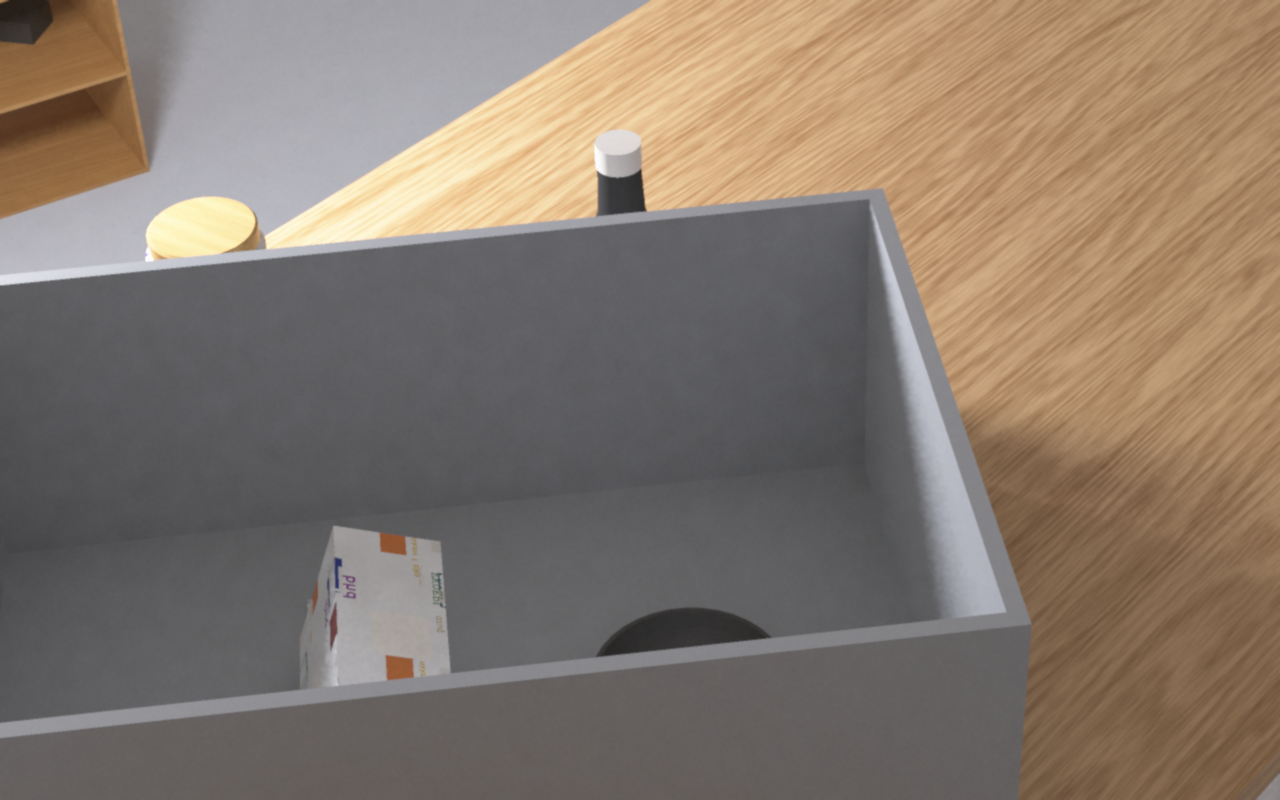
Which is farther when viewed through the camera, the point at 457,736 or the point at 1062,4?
the point at 1062,4

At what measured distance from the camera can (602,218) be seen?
5.158ft

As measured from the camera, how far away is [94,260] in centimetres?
321.4

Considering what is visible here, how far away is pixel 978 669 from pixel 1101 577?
352 millimetres

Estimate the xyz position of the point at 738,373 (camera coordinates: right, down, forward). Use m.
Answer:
(0.065, -0.017, 1.652)

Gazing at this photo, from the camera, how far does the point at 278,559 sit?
65.38 inches

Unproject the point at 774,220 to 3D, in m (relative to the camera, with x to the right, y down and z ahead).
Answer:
(0.084, -0.113, 1.579)

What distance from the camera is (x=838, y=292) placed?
162.0 cm

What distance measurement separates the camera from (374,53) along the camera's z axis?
141.19 inches

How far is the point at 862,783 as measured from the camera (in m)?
1.334

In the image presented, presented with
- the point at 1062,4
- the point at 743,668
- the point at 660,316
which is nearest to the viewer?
the point at 743,668

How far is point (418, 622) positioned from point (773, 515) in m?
0.305

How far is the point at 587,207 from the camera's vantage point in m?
1.972

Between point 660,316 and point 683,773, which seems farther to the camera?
point 660,316

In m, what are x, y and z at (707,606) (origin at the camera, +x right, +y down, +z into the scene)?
(0.043, 0.132, 1.609)

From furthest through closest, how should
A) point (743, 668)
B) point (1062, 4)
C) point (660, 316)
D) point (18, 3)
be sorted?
1. point (18, 3)
2. point (1062, 4)
3. point (660, 316)
4. point (743, 668)

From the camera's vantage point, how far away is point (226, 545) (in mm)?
1674

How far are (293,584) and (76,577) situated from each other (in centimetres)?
14.6

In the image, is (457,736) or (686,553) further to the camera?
(686,553)

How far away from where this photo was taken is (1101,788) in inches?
58.21

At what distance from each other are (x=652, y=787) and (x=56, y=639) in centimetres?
48.2

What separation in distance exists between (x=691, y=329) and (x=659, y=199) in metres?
0.369

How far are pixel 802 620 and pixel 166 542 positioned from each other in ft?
1.410
